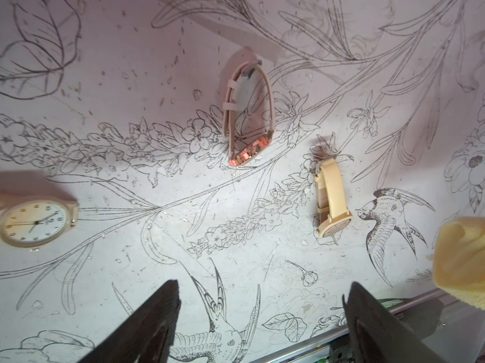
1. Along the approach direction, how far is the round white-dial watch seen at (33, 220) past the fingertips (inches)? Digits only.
1.4
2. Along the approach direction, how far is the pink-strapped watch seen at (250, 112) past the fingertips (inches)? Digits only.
3.9
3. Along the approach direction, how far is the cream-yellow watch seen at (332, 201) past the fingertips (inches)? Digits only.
3.4
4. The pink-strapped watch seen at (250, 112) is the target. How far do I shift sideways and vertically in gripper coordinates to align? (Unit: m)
left by 0.010, then up by 0.059
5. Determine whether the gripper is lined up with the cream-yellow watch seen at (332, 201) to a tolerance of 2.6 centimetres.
Nope
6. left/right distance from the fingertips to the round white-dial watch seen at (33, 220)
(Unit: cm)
left by 13.9
